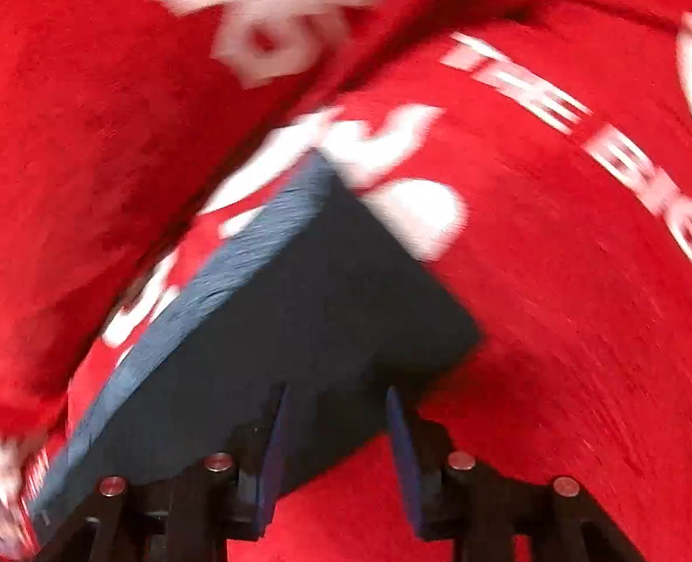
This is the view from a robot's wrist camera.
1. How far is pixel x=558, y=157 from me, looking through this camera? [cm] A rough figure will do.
approximately 17 cm
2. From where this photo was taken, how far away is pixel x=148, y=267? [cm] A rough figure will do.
approximately 32 cm
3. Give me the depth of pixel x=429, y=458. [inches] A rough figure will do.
approximately 3 in
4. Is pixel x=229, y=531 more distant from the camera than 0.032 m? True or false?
true
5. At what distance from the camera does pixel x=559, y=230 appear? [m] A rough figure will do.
approximately 0.16 m
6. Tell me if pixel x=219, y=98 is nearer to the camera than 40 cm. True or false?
true
